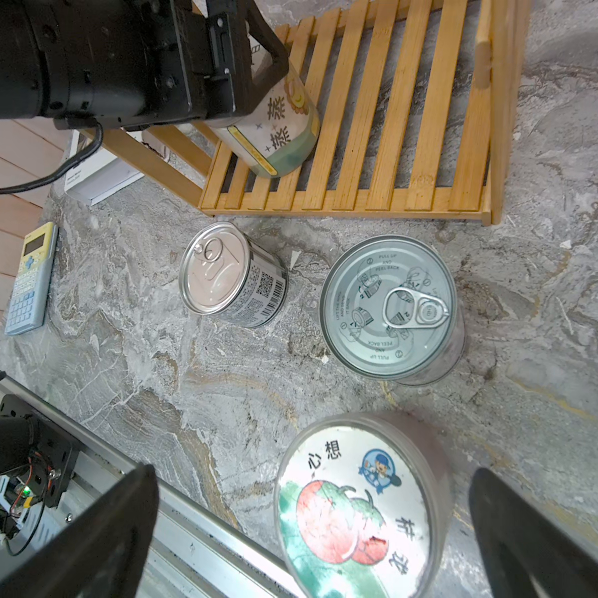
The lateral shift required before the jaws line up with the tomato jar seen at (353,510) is 0.02 metres to the right.
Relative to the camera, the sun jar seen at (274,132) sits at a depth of 0.27 metres.
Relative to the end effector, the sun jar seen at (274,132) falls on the left.
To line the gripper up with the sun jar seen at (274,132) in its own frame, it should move 0.03 metres to the left and 0.08 metres up.
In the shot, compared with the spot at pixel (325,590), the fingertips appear higher.
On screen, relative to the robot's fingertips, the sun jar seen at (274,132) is higher.
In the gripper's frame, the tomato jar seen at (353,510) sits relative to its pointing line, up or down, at 0.07 metres down.
